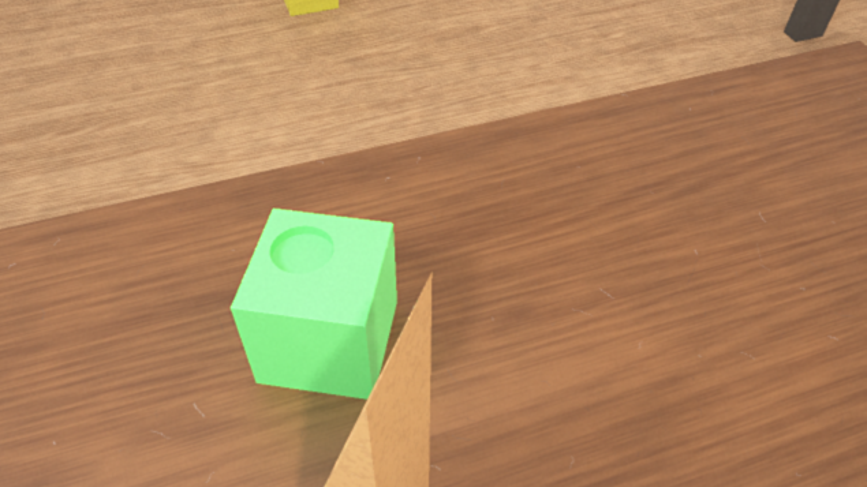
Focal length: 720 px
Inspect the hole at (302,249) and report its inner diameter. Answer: Approx. 0.035 m.
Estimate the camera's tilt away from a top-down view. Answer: Approx. 42°.
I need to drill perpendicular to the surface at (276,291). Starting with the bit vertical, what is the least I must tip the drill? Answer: Approx. 0°.
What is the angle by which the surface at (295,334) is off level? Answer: Approx. 90°.
